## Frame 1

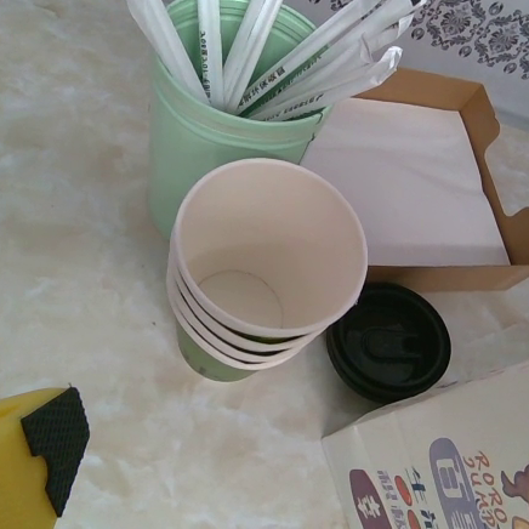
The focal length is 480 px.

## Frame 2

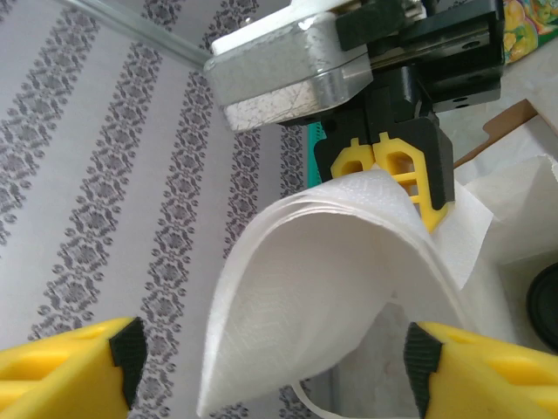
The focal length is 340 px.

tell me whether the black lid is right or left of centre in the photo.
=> right
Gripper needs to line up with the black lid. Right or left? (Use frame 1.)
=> right
